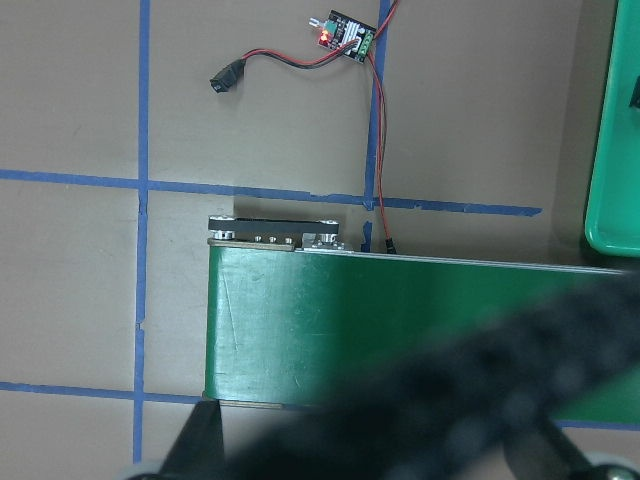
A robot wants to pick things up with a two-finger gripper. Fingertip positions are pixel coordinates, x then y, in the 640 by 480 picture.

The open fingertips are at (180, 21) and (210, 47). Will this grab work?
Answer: No

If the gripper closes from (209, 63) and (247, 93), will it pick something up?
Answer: Yes

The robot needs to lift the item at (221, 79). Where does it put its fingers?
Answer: [[218, 61], [245, 89]]

